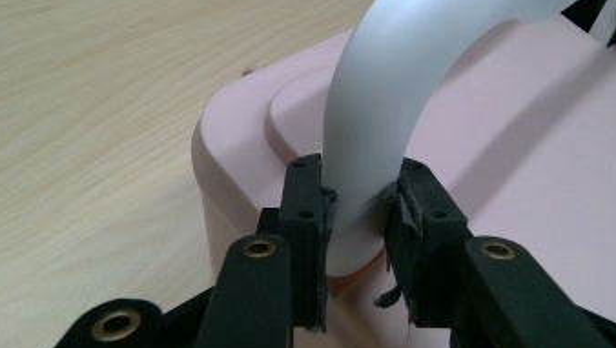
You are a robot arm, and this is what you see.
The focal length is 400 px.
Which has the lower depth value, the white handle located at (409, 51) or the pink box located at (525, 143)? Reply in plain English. Between the white handle located at (409, 51) and the pink box located at (525, 143), the one more in the foreground is the white handle.
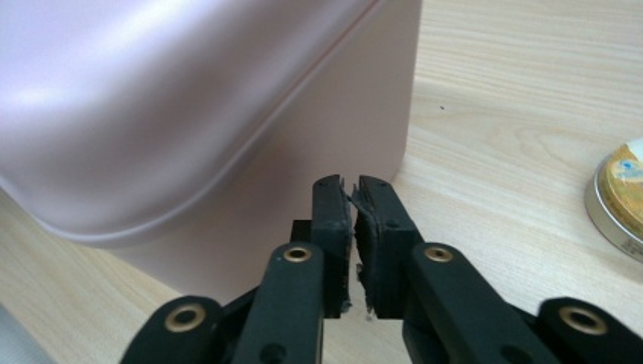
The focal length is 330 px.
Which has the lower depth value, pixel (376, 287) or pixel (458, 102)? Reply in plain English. Between pixel (376, 287) and pixel (458, 102), the one more in the foreground is pixel (376, 287).
